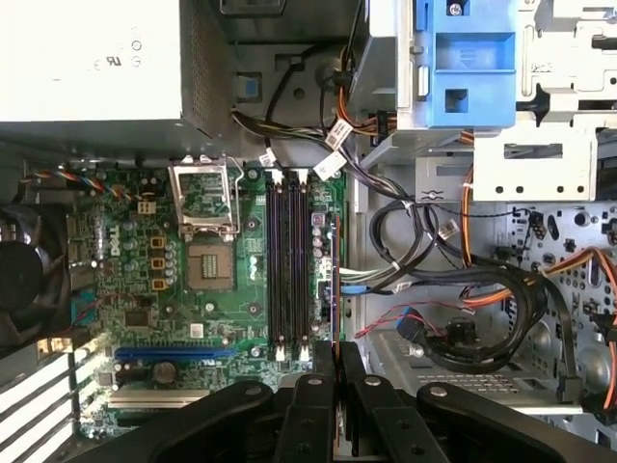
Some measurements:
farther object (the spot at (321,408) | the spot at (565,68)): spot at (565,68)
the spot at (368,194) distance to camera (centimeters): 34.3
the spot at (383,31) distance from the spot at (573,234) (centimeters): 19.3
